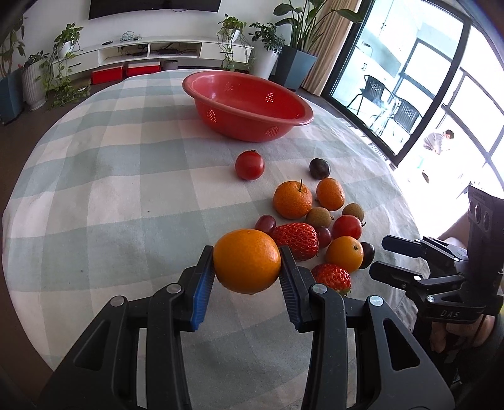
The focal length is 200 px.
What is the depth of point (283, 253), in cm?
10.9
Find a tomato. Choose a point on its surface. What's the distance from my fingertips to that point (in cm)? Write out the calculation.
Where the fingertips would meet: at (245, 253), depth ≈ 13.1 cm
Tomato: at (249, 165), depth ≈ 20.1 cm
Ahead = object depth - fingertip depth = 20.1 - 13.1 = 7.0 cm
Right of the fingertips ≈ 0.4 cm
Down from the fingertips ≈ -7.3 cm
Total distance = √(ahead² + right² + down²) = √(7.0² + 0.4² + (-7.3)²) = 10.1 cm
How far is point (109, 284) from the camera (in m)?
0.110
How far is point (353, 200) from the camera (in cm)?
24.9
